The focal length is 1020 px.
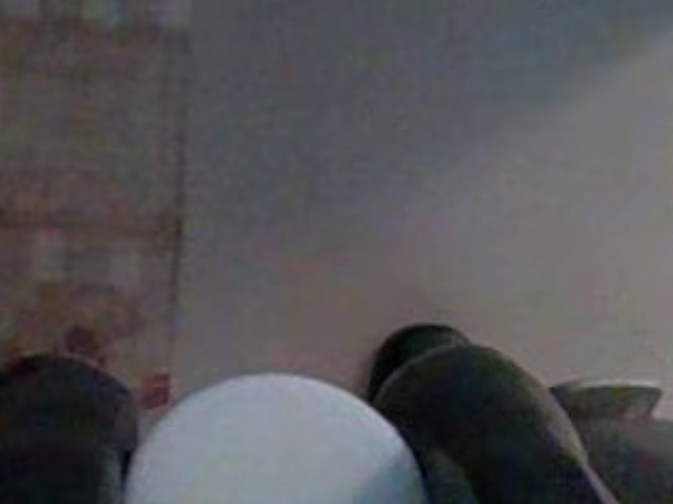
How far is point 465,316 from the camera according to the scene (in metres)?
0.637

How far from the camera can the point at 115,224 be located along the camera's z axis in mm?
640

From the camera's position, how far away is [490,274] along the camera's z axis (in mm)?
636

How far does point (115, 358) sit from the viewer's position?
64.0 cm

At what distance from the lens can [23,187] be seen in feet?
2.104

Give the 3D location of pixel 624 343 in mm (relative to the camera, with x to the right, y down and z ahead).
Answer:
(171, 57, 638)

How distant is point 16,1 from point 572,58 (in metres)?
0.340

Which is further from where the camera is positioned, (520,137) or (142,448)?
(520,137)

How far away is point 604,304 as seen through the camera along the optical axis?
2.089 feet

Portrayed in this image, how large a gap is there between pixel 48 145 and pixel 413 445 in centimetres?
58.8

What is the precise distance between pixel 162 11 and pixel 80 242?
152 millimetres

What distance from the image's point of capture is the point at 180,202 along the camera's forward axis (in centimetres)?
63.9

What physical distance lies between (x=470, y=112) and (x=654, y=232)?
5.08 inches

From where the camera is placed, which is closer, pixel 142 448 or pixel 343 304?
pixel 142 448

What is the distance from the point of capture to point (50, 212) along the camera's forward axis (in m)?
0.641

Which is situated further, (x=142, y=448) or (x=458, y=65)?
(x=458, y=65)

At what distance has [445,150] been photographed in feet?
2.083

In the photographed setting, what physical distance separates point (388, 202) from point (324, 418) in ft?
1.812

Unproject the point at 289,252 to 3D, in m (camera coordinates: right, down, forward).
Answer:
(-0.030, 0.001, 0.638)

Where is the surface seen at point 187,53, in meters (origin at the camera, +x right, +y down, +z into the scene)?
(-0.093, -0.121, 0.637)
